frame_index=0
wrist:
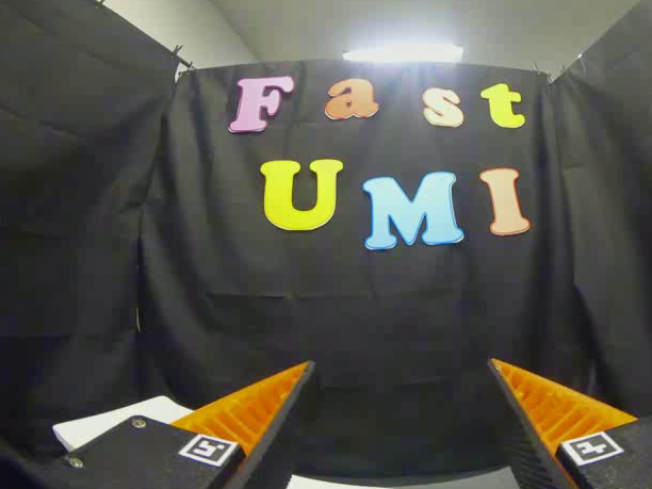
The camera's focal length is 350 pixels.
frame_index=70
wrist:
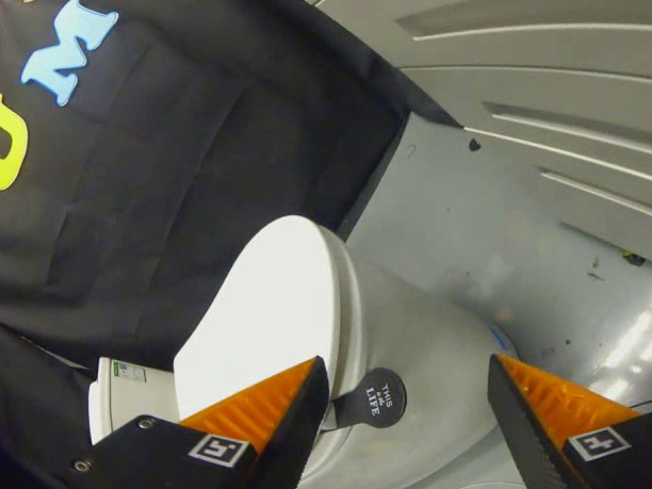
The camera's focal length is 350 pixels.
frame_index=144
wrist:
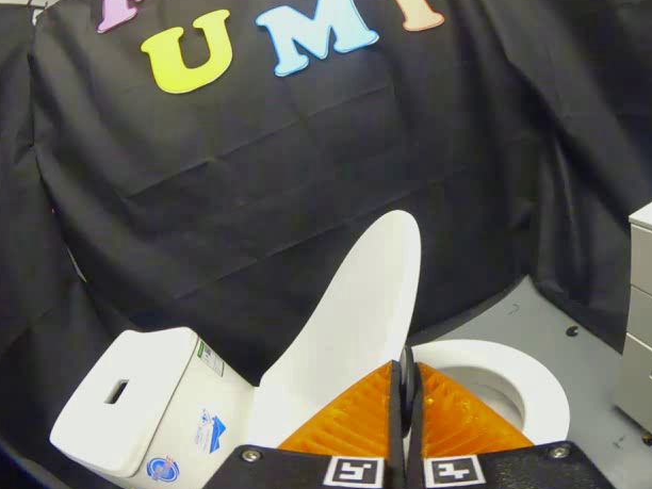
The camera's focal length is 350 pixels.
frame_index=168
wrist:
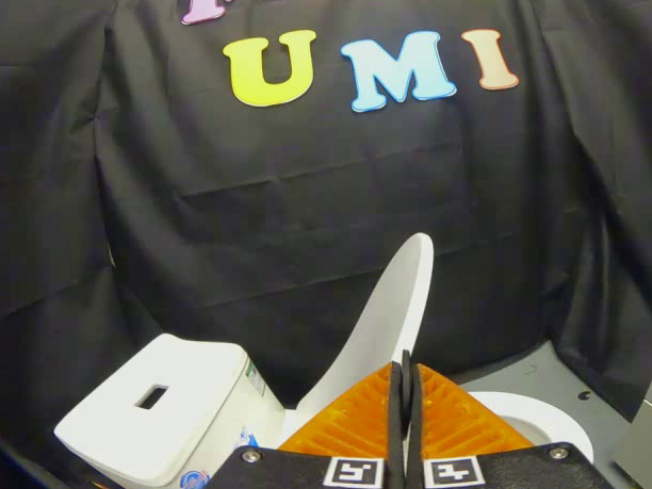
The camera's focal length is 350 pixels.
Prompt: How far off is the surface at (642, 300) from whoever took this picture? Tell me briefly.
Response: Around 2.6 feet.

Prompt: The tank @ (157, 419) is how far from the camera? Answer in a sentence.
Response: Its depth is about 1.1 feet.

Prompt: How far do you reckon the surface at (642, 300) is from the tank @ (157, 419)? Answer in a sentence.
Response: I get 4.4 feet.

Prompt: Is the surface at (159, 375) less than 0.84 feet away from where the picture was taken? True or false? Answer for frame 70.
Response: False.

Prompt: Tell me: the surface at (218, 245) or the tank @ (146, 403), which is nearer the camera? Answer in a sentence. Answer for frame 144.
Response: I'd say the tank @ (146, 403).

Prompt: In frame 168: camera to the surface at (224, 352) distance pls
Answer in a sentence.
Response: It's roughly 1.7 feet from the lens.

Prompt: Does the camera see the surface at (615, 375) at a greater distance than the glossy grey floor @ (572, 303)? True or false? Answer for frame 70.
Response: False.

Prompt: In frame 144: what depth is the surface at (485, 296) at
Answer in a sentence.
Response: It's 4.1 feet away.

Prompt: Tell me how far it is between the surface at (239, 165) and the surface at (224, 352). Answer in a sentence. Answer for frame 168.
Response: That's roughly 2.4 feet.

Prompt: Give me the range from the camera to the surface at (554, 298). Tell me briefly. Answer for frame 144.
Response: About 3.5 feet from the camera.

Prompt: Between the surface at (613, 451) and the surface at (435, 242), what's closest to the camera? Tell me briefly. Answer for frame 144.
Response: Looks like the surface at (613, 451).

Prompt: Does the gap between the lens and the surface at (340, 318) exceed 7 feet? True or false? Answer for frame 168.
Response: False.

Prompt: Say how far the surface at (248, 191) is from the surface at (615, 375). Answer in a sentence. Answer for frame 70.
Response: I get 3.5 feet.

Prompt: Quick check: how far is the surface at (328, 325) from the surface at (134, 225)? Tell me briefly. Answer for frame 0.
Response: Roughly 2.9 feet.

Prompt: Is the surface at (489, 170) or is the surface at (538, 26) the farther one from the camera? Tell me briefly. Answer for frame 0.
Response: Probably the surface at (538, 26).

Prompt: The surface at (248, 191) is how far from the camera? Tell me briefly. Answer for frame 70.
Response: 3.6 feet or so.

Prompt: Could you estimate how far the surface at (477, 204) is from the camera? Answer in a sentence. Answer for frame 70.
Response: That's 2.2 feet.

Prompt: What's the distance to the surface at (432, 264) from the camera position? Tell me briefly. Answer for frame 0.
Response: 3.9 feet from the camera.

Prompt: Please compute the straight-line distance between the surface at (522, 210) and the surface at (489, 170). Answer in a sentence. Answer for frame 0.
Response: It comes to 0.7 feet.

